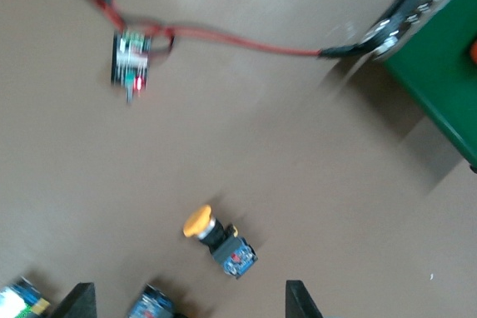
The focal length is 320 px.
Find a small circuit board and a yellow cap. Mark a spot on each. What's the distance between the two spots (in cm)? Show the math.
Small circuit board: pixel (131, 46), depth ~ 31.9 cm
Yellow cap: pixel (196, 225), depth ~ 32.7 cm
Gap in the image plane ~ 19.0 cm
Depth gap = 32.7 - 31.9 = 0.8 cm
Distance = sqrt(gap in the image plane**2 + depth gap**2) = sqrt(19.0**2 + 0.8**2) = 19.0 cm
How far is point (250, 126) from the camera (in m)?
0.351
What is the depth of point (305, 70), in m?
0.350
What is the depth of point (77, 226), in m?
0.345
